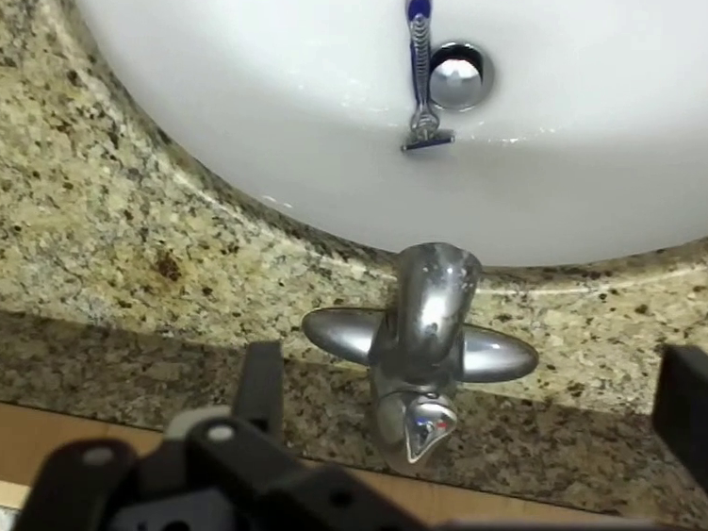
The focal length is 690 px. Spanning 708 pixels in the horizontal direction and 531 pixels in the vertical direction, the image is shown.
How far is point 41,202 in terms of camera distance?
0.444 meters

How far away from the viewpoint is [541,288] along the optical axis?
421 mm

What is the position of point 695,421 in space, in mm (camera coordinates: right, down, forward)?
(71, 32, 144)

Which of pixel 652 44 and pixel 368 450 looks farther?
pixel 368 450

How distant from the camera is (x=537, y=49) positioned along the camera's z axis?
32.7 centimetres

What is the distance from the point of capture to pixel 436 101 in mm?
357

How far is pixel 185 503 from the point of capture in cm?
11.0

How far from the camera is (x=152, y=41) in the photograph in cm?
36.2

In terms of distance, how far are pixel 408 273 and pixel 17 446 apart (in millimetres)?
297

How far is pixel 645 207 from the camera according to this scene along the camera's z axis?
381 mm

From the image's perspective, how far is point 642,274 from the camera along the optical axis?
402 mm

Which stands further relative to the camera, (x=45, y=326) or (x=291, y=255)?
(x=45, y=326)

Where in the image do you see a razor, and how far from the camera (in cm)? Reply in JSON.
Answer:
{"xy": [419, 67], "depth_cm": 34.0}

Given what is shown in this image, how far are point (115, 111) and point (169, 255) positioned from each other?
0.107 meters

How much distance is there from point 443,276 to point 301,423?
193 millimetres

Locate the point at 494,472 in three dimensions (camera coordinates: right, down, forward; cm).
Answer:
(9.4, 13.8, 45.9)

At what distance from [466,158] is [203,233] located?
17.1 centimetres

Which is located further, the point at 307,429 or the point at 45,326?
the point at 45,326
